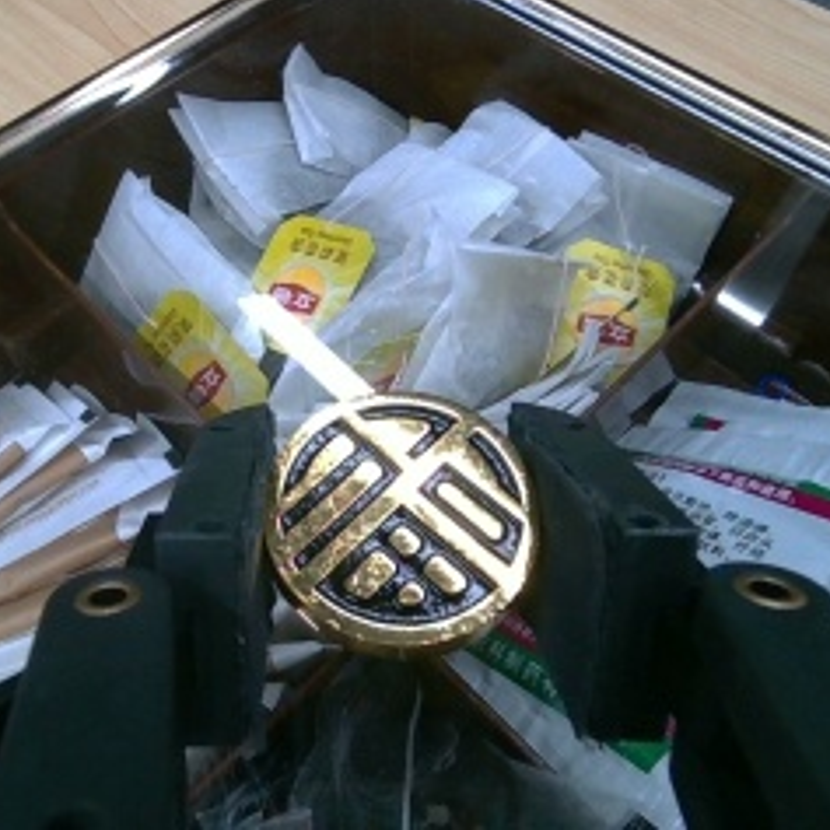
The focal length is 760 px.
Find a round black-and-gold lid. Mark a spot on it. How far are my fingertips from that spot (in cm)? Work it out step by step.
Where the fingertips would meet: pixel (384, 453), depth ≈ 11.2 cm
Round black-and-gold lid: pixel (400, 523), depth ≈ 8.8 cm
Ahead = object depth - fingertip depth = 8.8 - 11.2 = -2.4 cm
Right of the fingertips ≈ 0.0 cm
Down from the fingertips ≈ 0.7 cm
Total distance = √(ahead² + right² + down²) = √((-2.4)² + 0.0² + 0.7²) = 2.5 cm
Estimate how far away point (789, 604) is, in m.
0.066
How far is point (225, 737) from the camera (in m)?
0.074
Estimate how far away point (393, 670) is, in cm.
12.1
